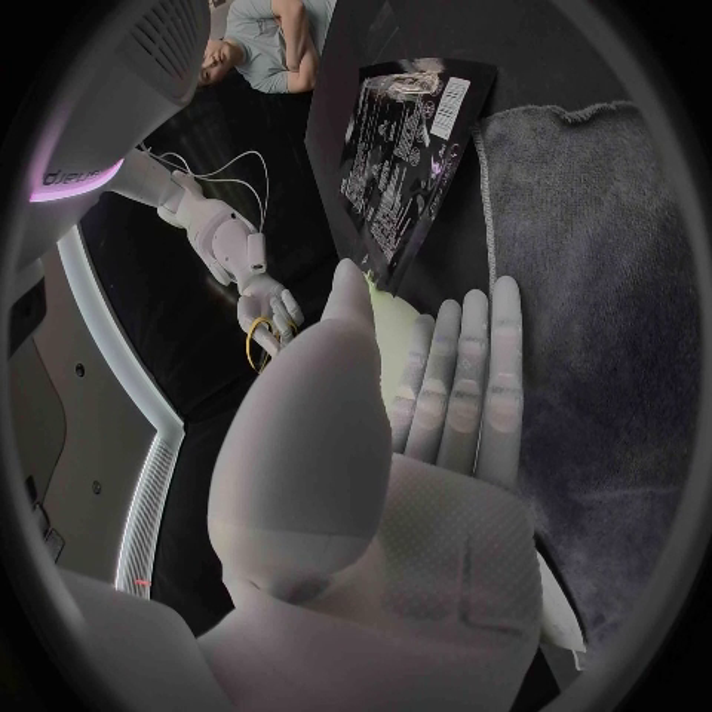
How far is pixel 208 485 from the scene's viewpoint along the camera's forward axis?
35.63 inches

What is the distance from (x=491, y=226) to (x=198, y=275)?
1.408 meters

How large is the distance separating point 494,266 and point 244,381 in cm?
158.2

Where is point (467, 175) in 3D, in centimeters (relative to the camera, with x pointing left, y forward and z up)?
(-7.9, 10.9, 10.4)

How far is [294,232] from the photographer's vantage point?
103.0cm

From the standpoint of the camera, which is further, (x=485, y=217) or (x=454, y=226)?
(x=454, y=226)

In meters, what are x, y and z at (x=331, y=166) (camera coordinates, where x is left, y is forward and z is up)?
(0.064, 0.400, 0.366)

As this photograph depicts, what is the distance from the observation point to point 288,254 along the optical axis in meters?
1.080

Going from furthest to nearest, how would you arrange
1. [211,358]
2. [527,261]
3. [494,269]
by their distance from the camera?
1. [211,358]
2. [494,269]
3. [527,261]

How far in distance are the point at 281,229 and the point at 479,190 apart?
3.747 feet

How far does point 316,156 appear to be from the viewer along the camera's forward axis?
45.6 cm

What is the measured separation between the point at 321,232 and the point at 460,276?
108.7cm

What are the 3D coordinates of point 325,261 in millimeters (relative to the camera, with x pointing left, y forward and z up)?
(196, 1155, 459)

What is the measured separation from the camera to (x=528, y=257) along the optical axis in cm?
8.9

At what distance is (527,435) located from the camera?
5.05 inches

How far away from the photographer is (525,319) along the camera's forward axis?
0.342 ft

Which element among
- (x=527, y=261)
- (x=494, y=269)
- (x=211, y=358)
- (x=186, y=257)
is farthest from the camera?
(x=211, y=358)

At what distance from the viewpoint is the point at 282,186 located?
900mm

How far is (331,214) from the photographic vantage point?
0.561 m

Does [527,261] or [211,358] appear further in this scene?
[211,358]

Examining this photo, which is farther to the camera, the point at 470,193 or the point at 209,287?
the point at 209,287

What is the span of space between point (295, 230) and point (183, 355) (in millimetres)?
1089

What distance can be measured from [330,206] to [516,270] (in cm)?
57.5
